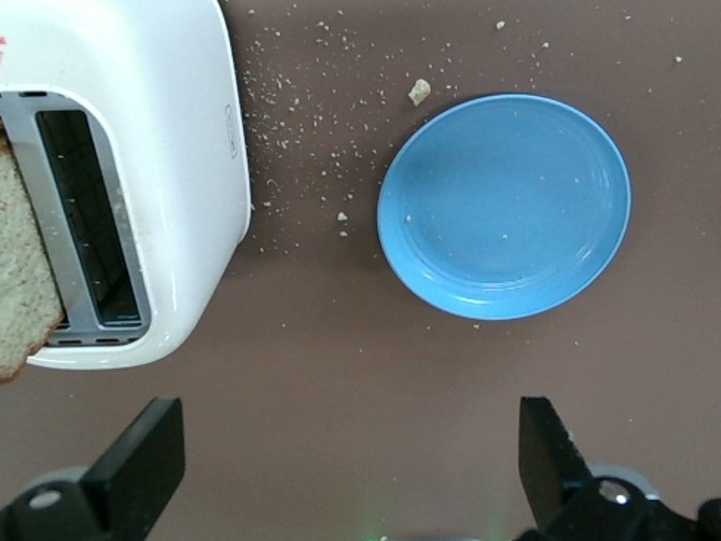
In the gripper's frame of reference, is the toaster at x=134, y=71 up or down from the jaws' axis, and how much? A rough figure will do. Tell me briefly.
About 4 inches up.
Please estimate how far the toaster at x=134, y=71 lies ahead of the gripper tips along its pointing axis. A rough figure will do. Tell me briefly.
4 inches forward.
Is the toaster at x=134, y=71 on the left or right of the gripper as seen in the photo? Tell me briefly.
Easy: left.
